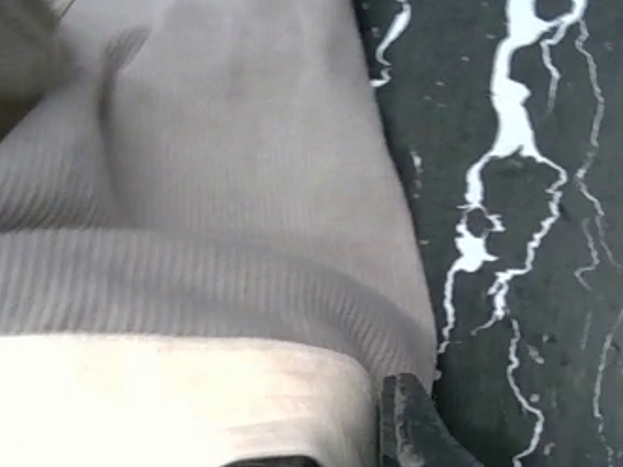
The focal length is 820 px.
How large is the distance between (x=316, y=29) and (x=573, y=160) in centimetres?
7.7

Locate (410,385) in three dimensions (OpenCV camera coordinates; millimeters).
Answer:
(17, 25, 134)

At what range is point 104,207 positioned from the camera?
18.8cm

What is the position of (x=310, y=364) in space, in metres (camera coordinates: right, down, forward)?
(0.000, 0.025, 0.153)

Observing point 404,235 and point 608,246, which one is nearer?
point 608,246

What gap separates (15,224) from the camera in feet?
0.541

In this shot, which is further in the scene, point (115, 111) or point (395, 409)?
point (115, 111)

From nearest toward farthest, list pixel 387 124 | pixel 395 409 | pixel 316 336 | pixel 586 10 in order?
pixel 395 409 < pixel 316 336 < pixel 586 10 < pixel 387 124

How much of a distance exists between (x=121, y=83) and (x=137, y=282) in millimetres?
83

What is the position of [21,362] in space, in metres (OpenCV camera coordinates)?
(-0.048, 0.022, 0.141)

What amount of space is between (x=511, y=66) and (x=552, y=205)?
0.038 m

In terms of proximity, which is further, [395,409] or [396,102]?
[396,102]

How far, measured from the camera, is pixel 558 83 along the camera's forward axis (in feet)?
0.618

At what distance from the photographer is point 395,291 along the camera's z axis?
0.629 ft

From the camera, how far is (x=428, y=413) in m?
0.117

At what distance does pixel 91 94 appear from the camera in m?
0.211

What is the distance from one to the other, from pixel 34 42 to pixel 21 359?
0.257 ft

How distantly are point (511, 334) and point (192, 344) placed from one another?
7.0cm

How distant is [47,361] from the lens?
0.469ft

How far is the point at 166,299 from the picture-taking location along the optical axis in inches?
6.16

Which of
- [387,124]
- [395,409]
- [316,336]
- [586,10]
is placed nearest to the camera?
[395,409]

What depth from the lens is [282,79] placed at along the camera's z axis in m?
0.215

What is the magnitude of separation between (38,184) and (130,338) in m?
0.043
